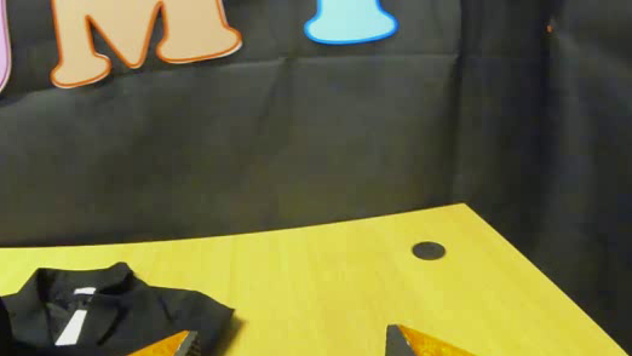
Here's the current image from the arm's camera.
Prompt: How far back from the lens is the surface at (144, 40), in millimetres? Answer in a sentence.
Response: The depth of the surface at (144, 40) is 591mm.

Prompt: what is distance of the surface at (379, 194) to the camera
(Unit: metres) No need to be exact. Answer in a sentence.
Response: The z-distance from the camera to the surface at (379, 194) is 0.75m.

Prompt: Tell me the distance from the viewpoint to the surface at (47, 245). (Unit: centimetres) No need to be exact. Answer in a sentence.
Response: The estimated depth of the surface at (47, 245) from the camera is 68cm.

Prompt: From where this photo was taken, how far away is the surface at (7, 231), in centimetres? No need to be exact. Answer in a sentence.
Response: From the lens, the surface at (7, 231) is about 65cm away.

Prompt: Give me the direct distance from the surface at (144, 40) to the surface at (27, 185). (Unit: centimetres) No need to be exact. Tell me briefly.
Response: Straight-line distance, the surface at (144, 40) to the surface at (27, 185): 40cm.

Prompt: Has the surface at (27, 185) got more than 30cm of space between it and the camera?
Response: yes

